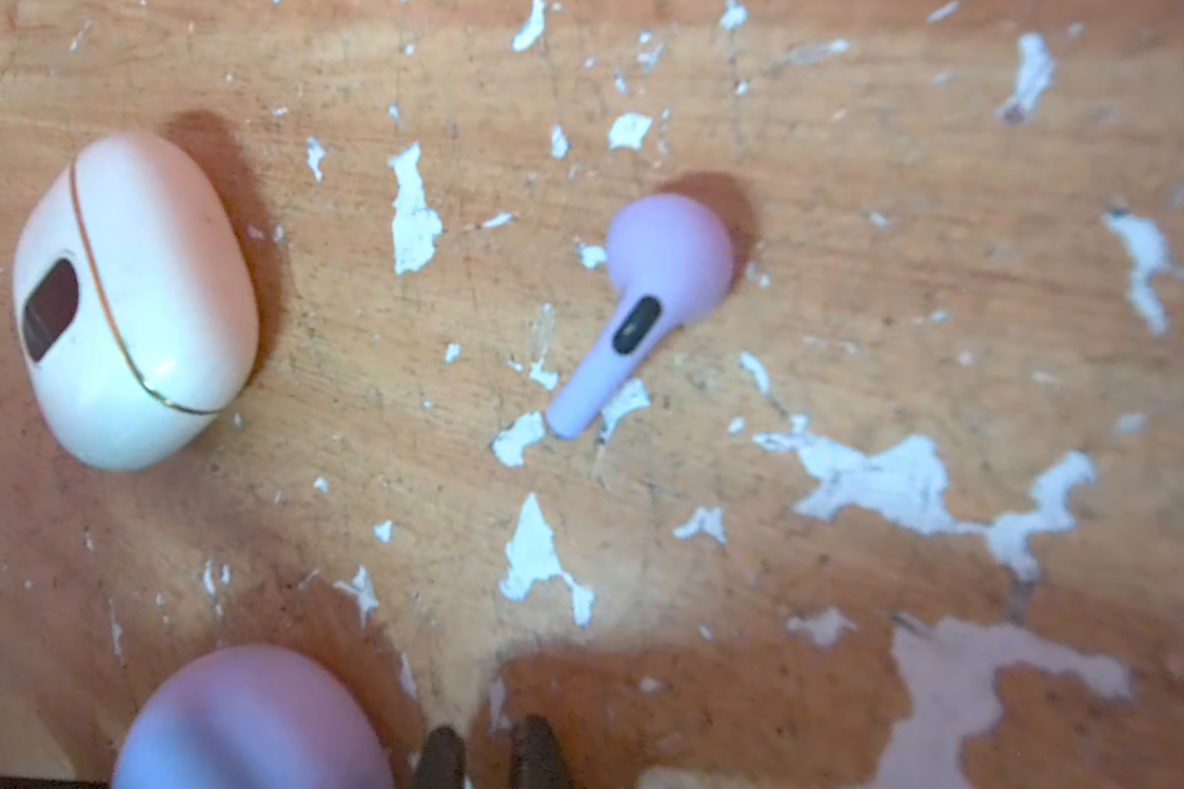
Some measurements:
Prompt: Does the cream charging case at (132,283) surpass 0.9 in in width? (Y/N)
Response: Y

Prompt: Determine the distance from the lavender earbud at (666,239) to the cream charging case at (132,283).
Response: roughly 3 in

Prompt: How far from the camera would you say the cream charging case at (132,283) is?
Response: roughly 4 in

